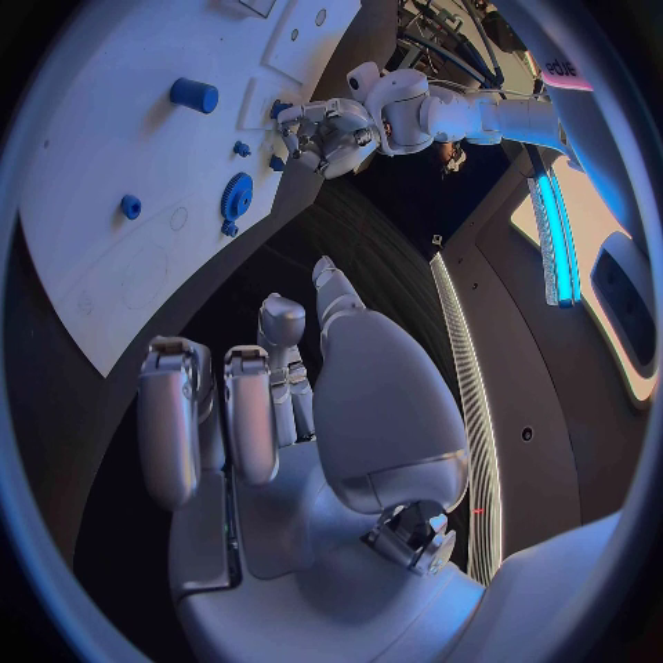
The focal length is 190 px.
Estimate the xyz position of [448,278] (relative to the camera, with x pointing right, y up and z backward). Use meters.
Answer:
(1.568, 0.551, -2.059)

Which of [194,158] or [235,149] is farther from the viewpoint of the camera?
[235,149]

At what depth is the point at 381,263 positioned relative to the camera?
1.52 m

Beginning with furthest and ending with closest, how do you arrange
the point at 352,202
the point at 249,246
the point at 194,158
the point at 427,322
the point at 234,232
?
the point at 352,202 → the point at 427,322 → the point at 249,246 → the point at 234,232 → the point at 194,158

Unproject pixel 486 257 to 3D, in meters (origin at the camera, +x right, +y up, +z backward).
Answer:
(1.818, 0.673, -1.580)

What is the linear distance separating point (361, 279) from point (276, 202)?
0.88 metres

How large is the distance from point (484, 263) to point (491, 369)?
3.515 feet

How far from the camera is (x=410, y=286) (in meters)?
1.67

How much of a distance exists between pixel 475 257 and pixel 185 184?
2584mm

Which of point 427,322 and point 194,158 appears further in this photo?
point 427,322

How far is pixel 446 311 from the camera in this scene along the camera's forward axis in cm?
185.9

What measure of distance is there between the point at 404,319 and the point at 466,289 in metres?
1.12

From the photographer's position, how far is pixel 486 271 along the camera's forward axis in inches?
60.04

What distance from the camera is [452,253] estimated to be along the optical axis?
2162mm

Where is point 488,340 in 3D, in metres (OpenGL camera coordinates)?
(1.413, -0.061, -1.261)

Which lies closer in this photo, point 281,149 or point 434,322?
point 281,149

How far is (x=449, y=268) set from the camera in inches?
82.94

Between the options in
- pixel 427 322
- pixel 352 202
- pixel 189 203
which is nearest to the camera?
pixel 189 203

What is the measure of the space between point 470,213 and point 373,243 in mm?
1937

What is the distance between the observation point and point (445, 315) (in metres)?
1.85

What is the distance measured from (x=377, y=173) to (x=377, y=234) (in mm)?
918

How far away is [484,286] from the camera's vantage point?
1496 millimetres

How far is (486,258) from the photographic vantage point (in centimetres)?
157.8
